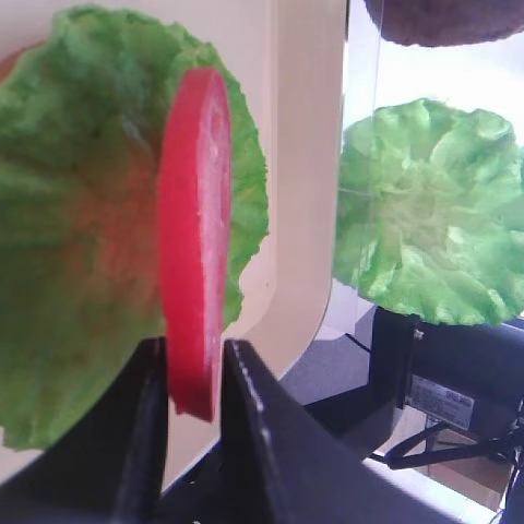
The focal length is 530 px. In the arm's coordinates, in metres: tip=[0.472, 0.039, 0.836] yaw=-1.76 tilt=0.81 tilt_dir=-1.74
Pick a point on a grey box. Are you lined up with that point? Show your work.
Grey box: at (454, 391)
Where the gripper would land if lowered straight down: (99, 310)
Offset right in the image: about 0.335 m
Offset up in the image: about -0.203 m
Image right, in the arm's axes = (cos(yaw), sin(yaw)) = (cos(-1.76), sin(-1.76)) = (-0.188, -0.982)
Image up, in the arm's axes = (-sin(yaw), cos(yaw)) = (0.982, -0.188)
Move = offset right * image right + offset up * image up = 0.335 * (-0.188, -0.982) + (-0.203) * (0.982, -0.188) = (-0.262, -0.291) m
Target = tip + move = (0.472, 0.039) + (-0.262, -0.291) = (0.210, -0.252) m
Distance to move = sqrt((-0.262)^2 + (-0.291)^2) = 0.392 m
Lined up (within 0.02 m)? 0.392 >= 0.02, so no
